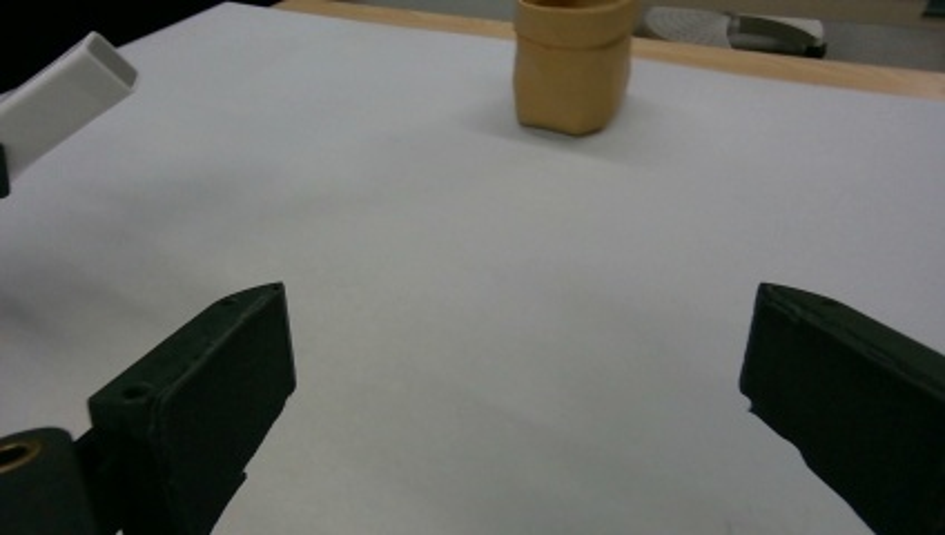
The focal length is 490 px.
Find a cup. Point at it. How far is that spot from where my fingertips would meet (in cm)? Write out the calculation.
Where the fingertips would meet: at (509, 295), depth ≈ 11.2 cm
Cup: at (571, 61), depth ≈ 26.6 cm
Forward = object depth - fingertip depth = 26.6 - 11.2 = 15.4 cm
Right of the fingertips ≈ 4.6 cm
Down from the fingertips ≈ -12.0 cm
Total distance = sqrt(forward^2 + right^2 + down^2) = sqrt(15.4^2 + 4.6^2 + (-12.0)^2) = 20.1 cm
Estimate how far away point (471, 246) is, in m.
0.241
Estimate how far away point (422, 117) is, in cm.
33.8
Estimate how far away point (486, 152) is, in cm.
29.9
